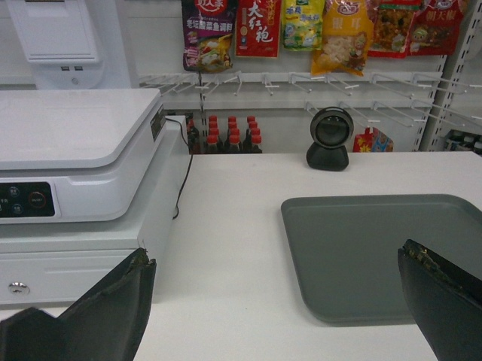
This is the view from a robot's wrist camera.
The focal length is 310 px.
What's the forward offset of the cash register near (76,166) from the fingertips along the tool axis? 182 mm.
In this wrist-cam shot, is the cash register near (76,166) on the left or the right side of the fingers? Left.
